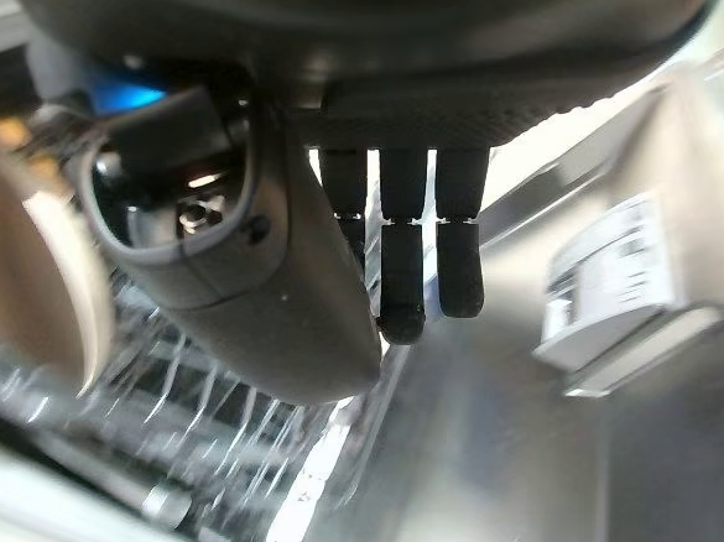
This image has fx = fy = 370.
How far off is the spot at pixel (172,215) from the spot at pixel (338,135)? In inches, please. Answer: 1.6 in or so.
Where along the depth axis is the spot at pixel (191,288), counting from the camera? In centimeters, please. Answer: Approximately 5.4 cm.
